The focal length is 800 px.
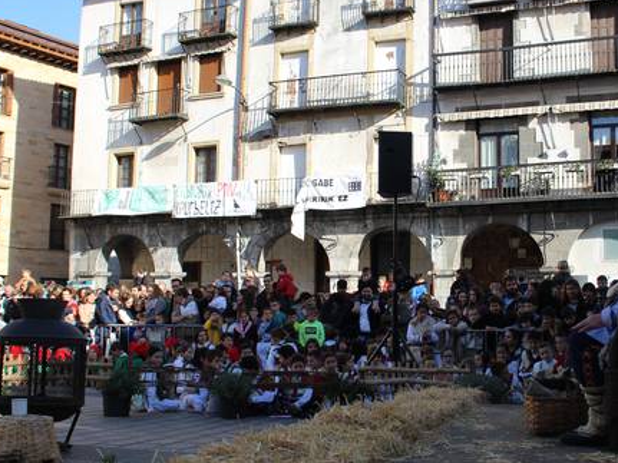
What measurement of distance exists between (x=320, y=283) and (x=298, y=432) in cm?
2252

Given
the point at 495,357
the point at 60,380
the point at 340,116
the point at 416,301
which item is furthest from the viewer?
the point at 340,116

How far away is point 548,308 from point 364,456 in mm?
7791

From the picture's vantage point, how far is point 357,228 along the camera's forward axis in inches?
925

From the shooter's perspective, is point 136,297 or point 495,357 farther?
point 136,297

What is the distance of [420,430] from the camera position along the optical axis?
4854mm

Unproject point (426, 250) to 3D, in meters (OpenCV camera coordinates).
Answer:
(3.48, 0.55, 23.58)

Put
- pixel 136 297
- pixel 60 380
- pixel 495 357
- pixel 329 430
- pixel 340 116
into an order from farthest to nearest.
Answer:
pixel 340 116 > pixel 136 297 > pixel 495 357 > pixel 60 380 > pixel 329 430

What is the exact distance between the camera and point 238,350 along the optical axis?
12571mm

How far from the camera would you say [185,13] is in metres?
27.8

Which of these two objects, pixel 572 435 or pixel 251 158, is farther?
pixel 251 158

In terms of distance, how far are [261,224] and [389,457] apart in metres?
21.1

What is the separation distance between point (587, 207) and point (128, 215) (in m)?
14.7

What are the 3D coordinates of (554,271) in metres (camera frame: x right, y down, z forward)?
(6.46, 1.06, 20.73)

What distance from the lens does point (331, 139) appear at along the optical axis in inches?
973

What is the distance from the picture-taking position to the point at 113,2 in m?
29.4

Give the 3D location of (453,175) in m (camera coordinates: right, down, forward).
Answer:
(4.08, -1.57, 22.36)

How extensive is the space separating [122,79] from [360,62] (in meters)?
9.35

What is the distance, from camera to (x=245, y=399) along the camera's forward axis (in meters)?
9.14

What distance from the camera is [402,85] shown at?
23615 mm

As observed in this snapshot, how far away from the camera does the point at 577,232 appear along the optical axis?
20.6m

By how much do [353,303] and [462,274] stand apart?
3.58m

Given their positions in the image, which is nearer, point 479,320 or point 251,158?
point 479,320
